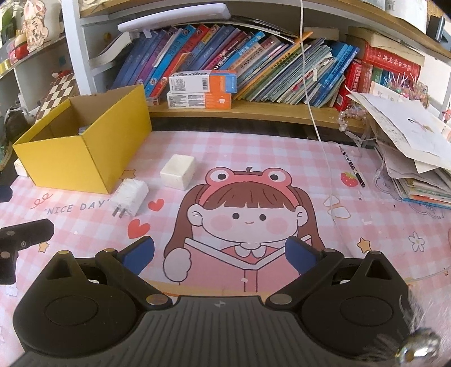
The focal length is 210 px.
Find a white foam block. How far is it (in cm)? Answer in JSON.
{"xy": [177, 172], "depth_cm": 31.0}
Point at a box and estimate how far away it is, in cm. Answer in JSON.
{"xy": [58, 158], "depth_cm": 27.1}
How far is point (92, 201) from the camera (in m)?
0.309
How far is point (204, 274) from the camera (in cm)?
22.6
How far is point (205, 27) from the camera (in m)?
0.361
